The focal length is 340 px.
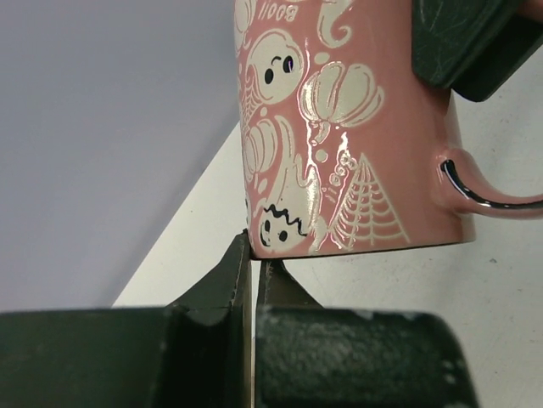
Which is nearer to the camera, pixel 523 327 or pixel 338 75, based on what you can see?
pixel 338 75

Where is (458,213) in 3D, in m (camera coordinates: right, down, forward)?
(0.058, 0.002, 0.101)

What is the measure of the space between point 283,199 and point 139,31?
1.683 ft

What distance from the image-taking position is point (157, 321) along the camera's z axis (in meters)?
0.033

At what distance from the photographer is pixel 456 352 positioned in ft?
0.104

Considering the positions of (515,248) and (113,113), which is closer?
(515,248)

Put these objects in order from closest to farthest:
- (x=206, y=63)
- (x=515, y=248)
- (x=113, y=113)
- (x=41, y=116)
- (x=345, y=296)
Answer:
(x=515, y=248)
(x=345, y=296)
(x=41, y=116)
(x=113, y=113)
(x=206, y=63)

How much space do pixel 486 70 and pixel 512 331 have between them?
9.79 inches

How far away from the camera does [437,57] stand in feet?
0.307

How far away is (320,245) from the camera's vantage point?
10.1 cm

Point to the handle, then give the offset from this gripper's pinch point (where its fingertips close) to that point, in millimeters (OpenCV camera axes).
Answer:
(489, 195), offset (66, -20, -57)

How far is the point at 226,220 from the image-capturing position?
0.528m

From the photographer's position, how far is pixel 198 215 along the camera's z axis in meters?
0.576

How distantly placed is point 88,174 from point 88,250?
0.133 meters

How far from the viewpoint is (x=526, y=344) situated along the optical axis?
0.257 metres

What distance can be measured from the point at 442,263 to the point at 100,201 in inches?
19.91

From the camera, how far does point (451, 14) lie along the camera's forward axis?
0.293 feet

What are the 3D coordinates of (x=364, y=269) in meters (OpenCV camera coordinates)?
(0.102, 0.066, 0.361)
